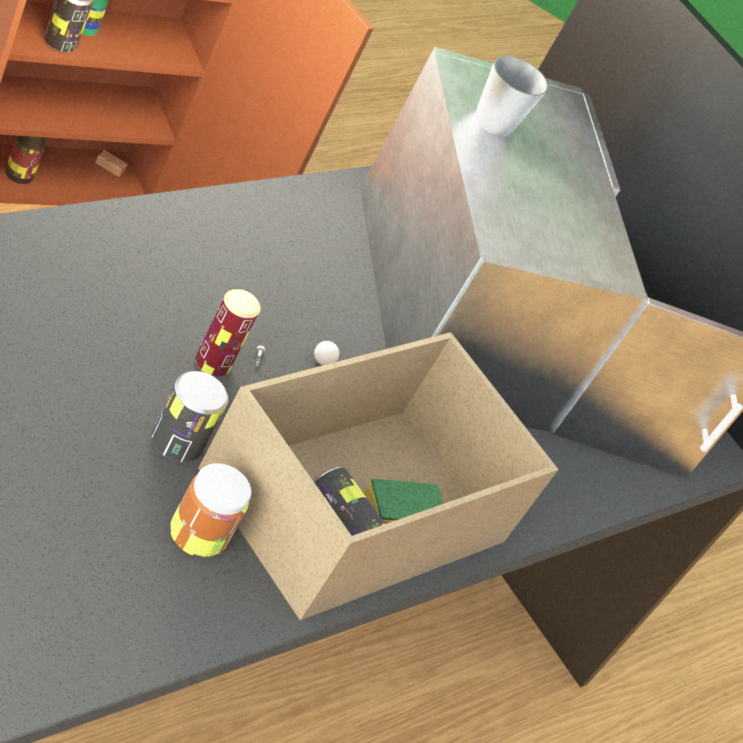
Q1. Give your best guess for how wide the can near column 189, row 416 is.
A1. Around 0.07 m

Q2. Give your best guess for how wide the cup near column 510, row 95 is.
A2. Around 0.08 m

Q3. i need the depth for the ball
A3. Around 2.45 m

Q4. Estimate the distance between the camera and the cup near column 510, row 95.
A4. Around 2.45 m

Q5. Longest side of the can near column 189, row 416 — how long?
A5. Around 0.13 m

Q6. How much length does the cup near column 510, row 95 have?
A6. Around 0.12 m

